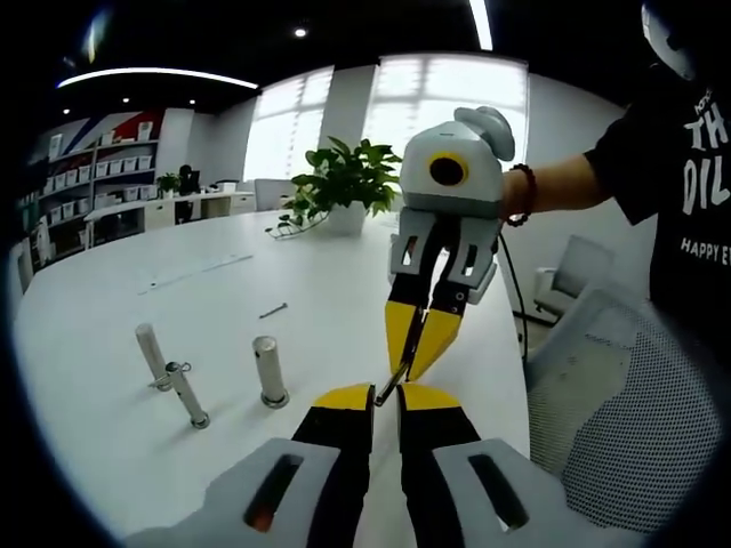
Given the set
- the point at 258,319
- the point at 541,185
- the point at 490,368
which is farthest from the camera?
the point at 258,319

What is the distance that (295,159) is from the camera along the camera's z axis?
3221mm

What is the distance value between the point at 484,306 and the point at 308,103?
12.794 feet

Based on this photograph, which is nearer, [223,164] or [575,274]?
[575,274]

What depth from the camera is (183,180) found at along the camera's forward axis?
2.421 meters

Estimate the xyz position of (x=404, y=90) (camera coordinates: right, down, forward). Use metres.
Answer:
(0.293, -2.203, 2.211)

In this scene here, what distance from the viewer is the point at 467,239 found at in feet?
0.548

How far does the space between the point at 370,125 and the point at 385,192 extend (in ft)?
7.434

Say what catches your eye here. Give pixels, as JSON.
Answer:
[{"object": "mesh office chair", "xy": [623, 401]}]

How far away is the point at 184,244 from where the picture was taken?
0.528 meters

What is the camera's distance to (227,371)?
7.81 inches

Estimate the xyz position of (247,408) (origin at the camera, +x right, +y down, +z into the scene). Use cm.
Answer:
(-11.6, 11.3, 16.6)

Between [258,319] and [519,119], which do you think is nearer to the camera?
[258,319]

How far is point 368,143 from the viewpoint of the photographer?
801 millimetres

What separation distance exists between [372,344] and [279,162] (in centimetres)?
400.1

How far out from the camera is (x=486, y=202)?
15.2 cm

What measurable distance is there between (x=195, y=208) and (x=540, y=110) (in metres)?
5.177

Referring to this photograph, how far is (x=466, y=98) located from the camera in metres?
1.966
